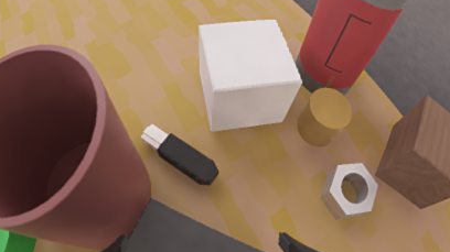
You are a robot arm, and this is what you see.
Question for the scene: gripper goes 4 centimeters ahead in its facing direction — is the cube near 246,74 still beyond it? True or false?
False
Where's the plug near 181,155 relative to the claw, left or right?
Left
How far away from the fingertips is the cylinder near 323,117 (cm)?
11 centimeters
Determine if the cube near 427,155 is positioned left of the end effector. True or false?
False
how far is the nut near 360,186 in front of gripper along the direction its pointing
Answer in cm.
4 centimeters
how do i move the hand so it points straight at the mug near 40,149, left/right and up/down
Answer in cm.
Left 10 centimeters; up 4 centimeters
